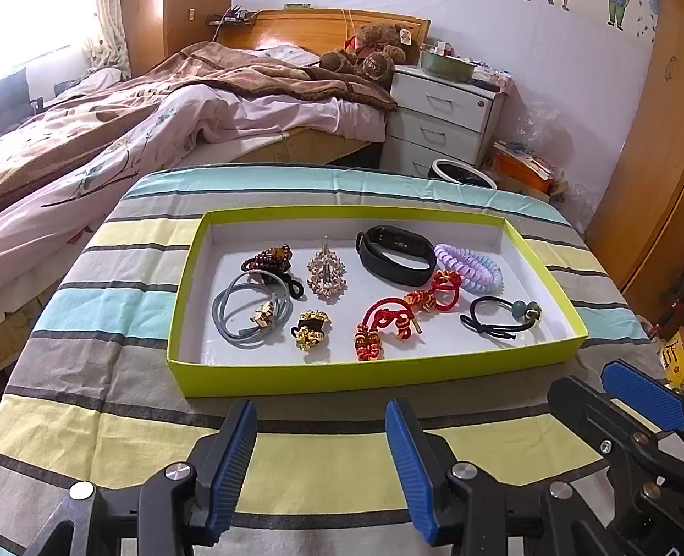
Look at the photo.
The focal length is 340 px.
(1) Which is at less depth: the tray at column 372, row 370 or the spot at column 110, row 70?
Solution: The tray at column 372, row 370.
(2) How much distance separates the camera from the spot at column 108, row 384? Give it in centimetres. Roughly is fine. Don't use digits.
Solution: Sixteen centimetres.
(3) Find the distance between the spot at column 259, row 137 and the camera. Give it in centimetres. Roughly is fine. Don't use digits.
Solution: Eighty-three centimetres.
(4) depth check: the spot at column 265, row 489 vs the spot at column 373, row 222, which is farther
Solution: The spot at column 373, row 222.
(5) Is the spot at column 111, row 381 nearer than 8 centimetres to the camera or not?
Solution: No.
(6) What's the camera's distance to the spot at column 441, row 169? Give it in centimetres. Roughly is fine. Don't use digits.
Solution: One hundred sixteen centimetres.
